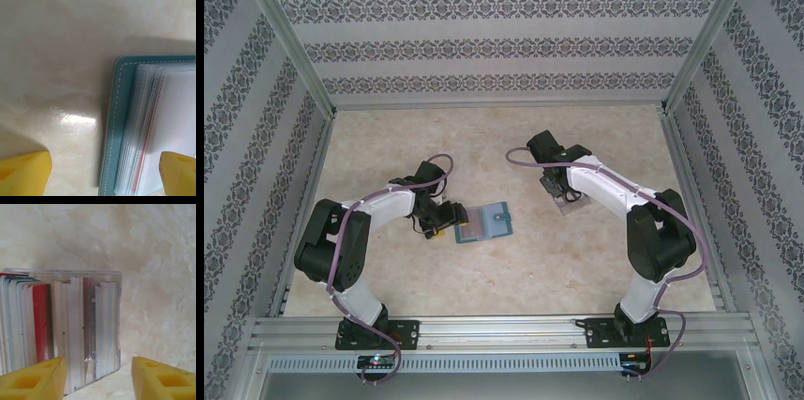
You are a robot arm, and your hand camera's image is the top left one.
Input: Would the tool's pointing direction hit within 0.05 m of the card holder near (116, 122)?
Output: yes
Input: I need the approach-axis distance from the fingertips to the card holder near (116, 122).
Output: 0.5 cm
